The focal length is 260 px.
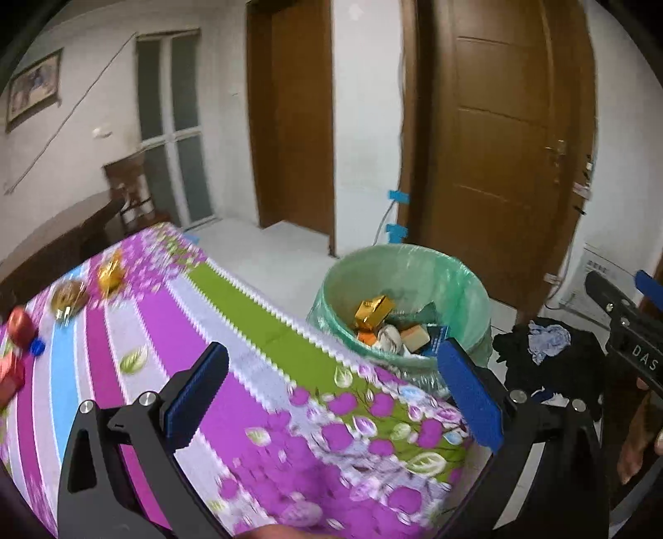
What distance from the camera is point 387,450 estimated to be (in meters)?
0.158

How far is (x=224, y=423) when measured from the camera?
168mm

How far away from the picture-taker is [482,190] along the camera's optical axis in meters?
1.188

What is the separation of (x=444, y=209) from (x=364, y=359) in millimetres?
1385

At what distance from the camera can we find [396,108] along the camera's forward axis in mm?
1049

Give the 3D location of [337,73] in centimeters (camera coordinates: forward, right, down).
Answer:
(111.7, 1.4, -114.4)

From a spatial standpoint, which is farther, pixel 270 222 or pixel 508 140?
pixel 270 222

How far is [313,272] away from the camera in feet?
5.561

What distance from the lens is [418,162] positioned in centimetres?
120.4

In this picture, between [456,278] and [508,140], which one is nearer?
[456,278]

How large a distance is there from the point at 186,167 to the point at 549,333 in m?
3.062

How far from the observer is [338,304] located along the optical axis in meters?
0.396

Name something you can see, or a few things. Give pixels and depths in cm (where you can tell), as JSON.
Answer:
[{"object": "table", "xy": [257, 328], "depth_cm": 26.3}, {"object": "small blue cap", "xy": [37, 346]}, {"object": "chair", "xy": [133, 195], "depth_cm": 159.9}, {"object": "gold box", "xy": [373, 311], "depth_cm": 37.8}, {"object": "red packet", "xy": [10, 375]}, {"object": "gold wrapper", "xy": [110, 276]}]

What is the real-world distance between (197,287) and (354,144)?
4.184ft

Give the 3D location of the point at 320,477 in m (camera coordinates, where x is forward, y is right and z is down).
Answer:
(0.140, -0.010, 0.145)

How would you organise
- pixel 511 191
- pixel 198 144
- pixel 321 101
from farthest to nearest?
1. pixel 198 144
2. pixel 321 101
3. pixel 511 191

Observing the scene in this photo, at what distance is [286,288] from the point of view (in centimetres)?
154.6

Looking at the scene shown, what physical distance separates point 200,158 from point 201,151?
0.069 meters
